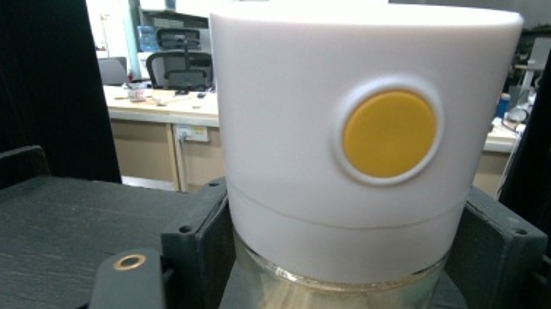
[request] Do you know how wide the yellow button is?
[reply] 1.5 centimeters
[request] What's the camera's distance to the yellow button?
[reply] 4.9 centimeters
